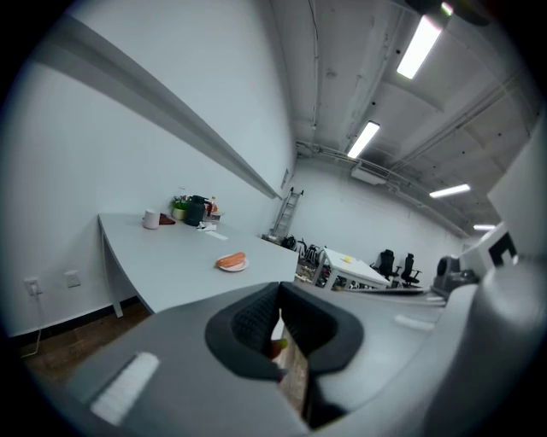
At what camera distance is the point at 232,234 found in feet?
3.319

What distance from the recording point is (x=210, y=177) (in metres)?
1.142

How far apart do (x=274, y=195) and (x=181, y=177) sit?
2.628 metres

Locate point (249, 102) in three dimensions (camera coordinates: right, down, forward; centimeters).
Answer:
(-25.3, -116.0, 101.4)

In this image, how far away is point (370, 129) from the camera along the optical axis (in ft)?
5.030

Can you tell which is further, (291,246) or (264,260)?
(291,246)

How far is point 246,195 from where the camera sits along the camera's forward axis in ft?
6.433

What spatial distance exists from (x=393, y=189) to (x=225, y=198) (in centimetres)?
441.6

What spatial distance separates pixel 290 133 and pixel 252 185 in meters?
1.544

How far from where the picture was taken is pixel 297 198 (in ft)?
12.807

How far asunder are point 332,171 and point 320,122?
1702 millimetres

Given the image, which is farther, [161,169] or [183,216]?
[183,216]

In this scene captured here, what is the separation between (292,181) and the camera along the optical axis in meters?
3.971

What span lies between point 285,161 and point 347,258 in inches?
94.22

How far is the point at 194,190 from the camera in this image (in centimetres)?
101.0

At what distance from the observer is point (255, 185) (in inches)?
84.54

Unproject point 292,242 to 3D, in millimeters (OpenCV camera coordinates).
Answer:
(471, 653, 3453)

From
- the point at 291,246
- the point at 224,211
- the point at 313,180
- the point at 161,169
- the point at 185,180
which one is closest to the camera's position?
the point at 161,169

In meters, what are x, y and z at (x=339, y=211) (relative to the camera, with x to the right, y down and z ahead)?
(1.960, -0.237, 3.689)

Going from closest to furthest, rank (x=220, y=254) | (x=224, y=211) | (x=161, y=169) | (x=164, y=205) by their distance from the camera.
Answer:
1. (x=220, y=254)
2. (x=161, y=169)
3. (x=164, y=205)
4. (x=224, y=211)

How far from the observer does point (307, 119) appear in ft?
7.331

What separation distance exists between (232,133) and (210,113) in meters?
0.307
